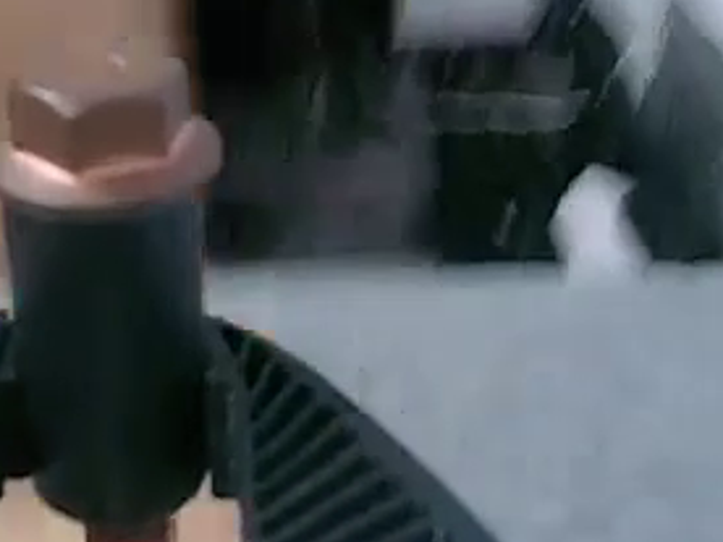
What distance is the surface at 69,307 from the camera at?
11.2 cm

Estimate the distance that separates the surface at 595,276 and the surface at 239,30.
102.6 cm

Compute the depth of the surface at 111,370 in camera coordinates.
11.6 cm

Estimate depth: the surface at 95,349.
11.5 cm

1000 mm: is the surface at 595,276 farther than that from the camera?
No

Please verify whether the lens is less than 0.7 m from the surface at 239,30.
No

